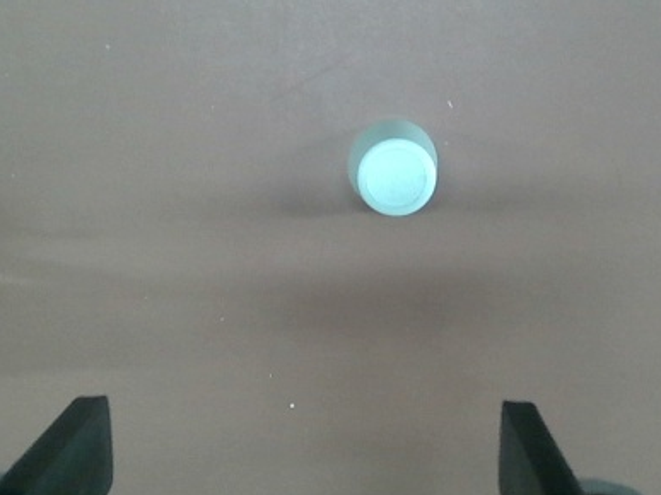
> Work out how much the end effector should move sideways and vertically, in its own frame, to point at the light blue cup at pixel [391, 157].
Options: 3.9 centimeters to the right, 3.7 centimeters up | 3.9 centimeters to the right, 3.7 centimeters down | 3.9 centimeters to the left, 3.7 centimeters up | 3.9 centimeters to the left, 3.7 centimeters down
3.9 centimeters to the right, 3.7 centimeters up
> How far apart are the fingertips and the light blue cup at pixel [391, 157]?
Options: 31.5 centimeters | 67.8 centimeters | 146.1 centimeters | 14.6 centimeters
31.5 centimeters
